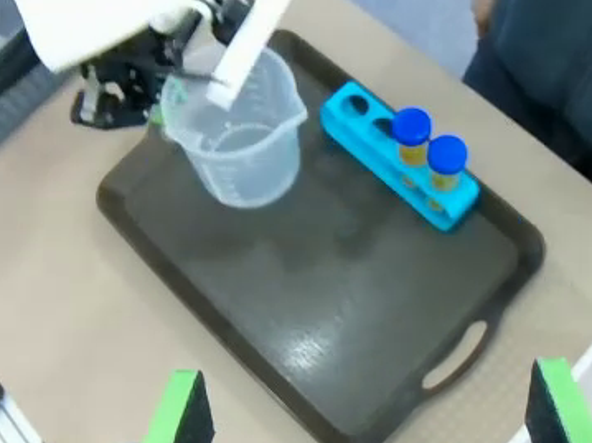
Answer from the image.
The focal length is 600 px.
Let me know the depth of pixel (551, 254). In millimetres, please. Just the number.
562
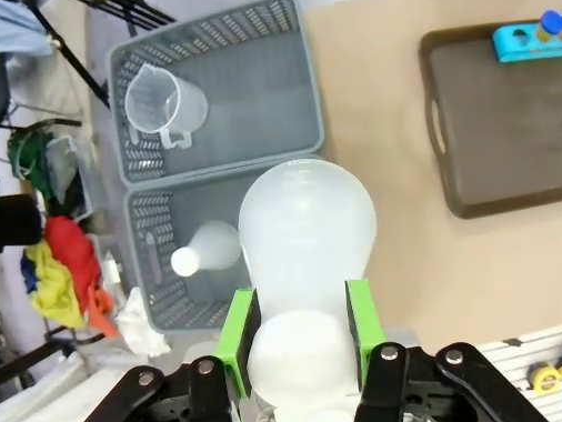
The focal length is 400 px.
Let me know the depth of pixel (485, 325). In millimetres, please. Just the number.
591
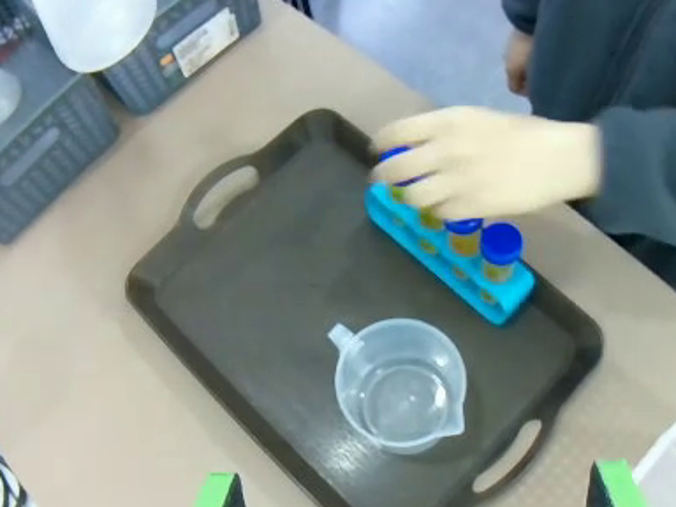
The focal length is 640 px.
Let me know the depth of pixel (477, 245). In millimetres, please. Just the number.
527
